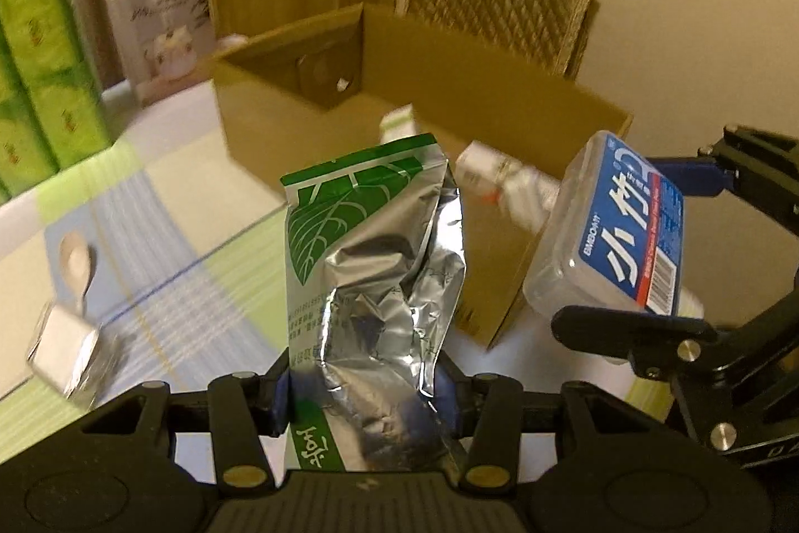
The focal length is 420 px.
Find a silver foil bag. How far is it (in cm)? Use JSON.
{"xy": [373, 223], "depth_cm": 14.1}
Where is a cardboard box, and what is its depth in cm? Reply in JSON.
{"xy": [524, 112], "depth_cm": 38.3}
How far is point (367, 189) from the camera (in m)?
0.150
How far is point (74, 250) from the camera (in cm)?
32.9
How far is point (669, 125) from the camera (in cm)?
64.3
